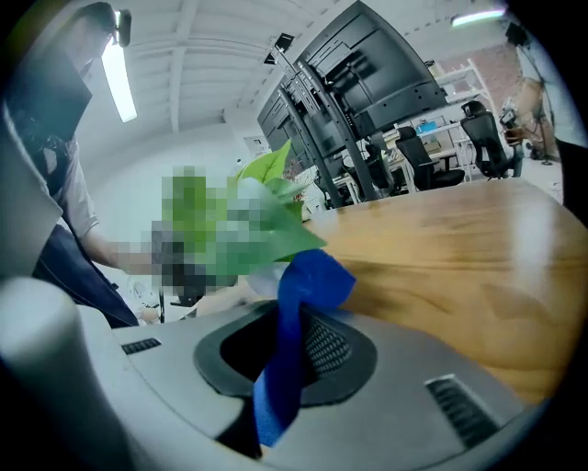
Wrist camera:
Query: Which is further off, the point at (324, 178) or the cloth at pixel (297, 303)?
Result: Between the point at (324, 178) and the cloth at pixel (297, 303), the object deeper in the scene is the point at (324, 178).
Query: Which is further off, the point at (362, 113) or the point at (407, 262)?
Result: Between the point at (362, 113) and the point at (407, 262), the object deeper in the scene is the point at (362, 113).
Query: Which is further off, the point at (224, 317) or the point at (178, 158)?
Result: Between the point at (224, 317) and the point at (178, 158), the object deeper in the scene is the point at (178, 158).
Query: Which is further off, the point at (415, 249) or the point at (327, 135)?
Result: Between the point at (415, 249) and the point at (327, 135), the object deeper in the scene is the point at (327, 135).
